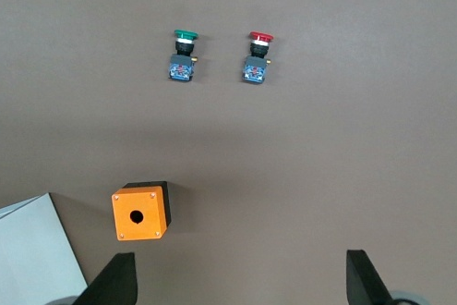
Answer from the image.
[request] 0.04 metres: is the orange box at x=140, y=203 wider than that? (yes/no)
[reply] Yes
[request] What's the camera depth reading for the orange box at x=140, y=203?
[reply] 0.565 metres
